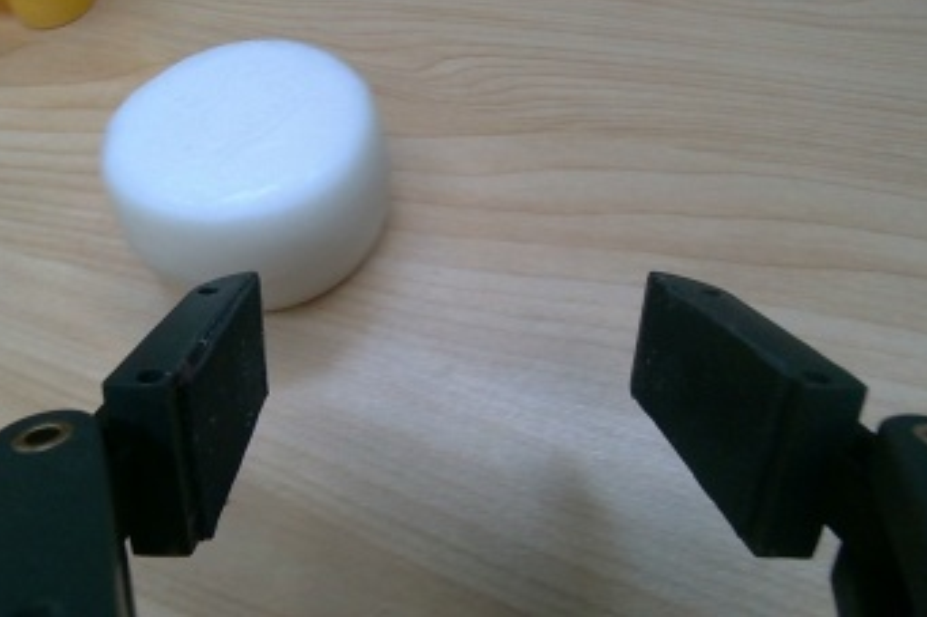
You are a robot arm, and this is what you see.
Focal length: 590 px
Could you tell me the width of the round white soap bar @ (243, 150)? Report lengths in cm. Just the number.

5.8

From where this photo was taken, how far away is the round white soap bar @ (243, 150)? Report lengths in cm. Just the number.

12.5

